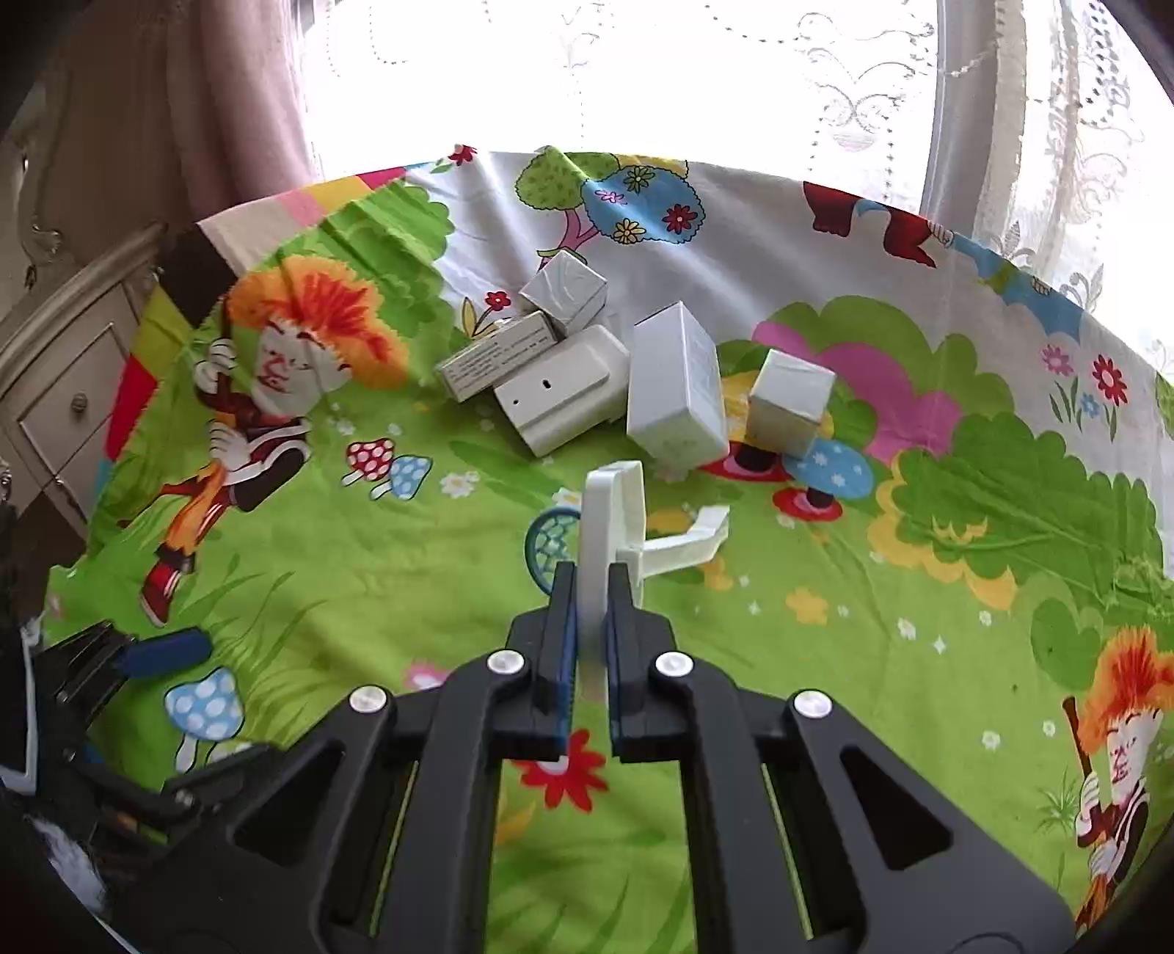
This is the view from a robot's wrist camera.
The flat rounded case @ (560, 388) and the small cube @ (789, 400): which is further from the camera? The flat rounded case
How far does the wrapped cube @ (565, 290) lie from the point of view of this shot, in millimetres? Around 271 mm
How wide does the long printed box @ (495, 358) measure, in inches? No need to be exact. Around 1 in
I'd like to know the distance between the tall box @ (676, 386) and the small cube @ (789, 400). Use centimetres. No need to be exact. Around 6 cm
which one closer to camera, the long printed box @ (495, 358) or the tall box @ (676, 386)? The tall box
